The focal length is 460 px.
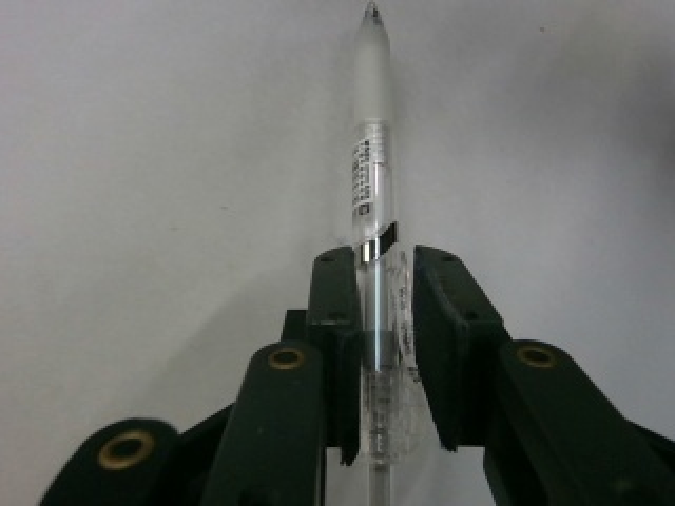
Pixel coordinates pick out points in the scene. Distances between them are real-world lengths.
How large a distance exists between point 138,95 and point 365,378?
12.8 cm

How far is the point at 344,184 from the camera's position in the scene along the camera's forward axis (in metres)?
0.148

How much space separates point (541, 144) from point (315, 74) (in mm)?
87

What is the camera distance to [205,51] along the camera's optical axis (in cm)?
16.8

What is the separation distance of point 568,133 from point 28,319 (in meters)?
0.186

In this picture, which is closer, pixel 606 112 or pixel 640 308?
pixel 640 308

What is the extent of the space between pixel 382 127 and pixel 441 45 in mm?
101

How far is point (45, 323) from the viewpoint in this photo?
119mm

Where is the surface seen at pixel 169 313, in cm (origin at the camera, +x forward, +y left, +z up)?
(12.4, 4.5, -1.6)

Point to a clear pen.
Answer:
[370,178]

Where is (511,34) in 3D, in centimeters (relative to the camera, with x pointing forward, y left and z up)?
(19.2, -7.4, 9.3)

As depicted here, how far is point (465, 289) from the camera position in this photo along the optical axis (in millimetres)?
83

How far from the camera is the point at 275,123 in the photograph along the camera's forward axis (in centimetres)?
15.7

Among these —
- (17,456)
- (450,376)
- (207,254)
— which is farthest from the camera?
(207,254)

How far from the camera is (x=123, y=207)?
5.36 inches

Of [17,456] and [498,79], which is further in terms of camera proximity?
[498,79]

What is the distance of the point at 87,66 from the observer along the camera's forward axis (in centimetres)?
15.9

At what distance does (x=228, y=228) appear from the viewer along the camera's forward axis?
0.137 meters
